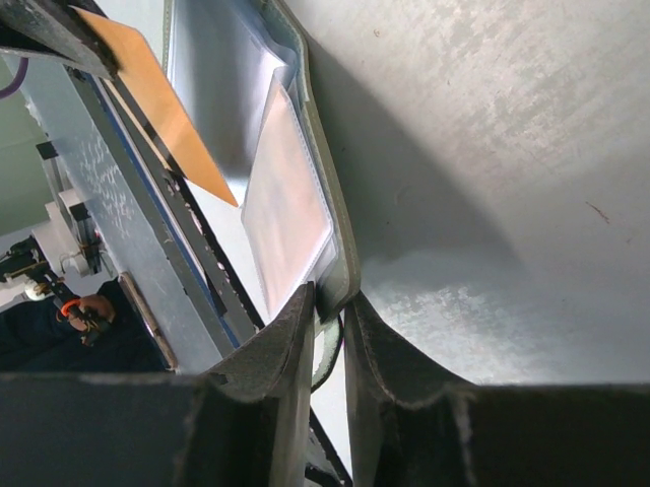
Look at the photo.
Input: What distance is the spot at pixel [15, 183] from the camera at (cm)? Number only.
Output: 166.1
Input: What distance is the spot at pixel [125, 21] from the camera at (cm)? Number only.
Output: 25.9
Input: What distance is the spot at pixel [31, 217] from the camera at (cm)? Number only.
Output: 191.3
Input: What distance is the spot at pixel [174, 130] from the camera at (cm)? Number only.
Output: 17.7
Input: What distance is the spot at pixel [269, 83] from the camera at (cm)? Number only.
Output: 14.6
